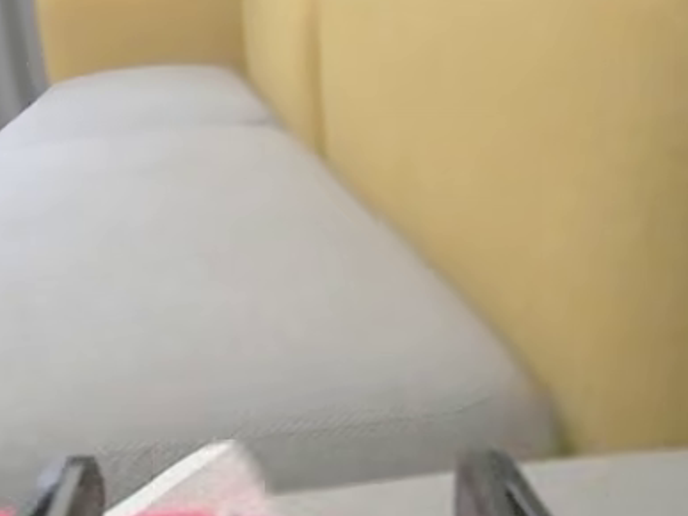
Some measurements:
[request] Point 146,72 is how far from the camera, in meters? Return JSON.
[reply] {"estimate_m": 2.472}
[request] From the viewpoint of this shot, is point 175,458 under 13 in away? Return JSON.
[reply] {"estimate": false}
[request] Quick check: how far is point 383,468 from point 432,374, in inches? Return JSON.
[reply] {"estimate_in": 3.1}
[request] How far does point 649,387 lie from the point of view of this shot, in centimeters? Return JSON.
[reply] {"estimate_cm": 53.9}
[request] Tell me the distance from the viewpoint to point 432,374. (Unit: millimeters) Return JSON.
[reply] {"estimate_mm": 573}
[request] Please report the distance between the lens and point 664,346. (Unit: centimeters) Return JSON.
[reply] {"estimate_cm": 52.9}
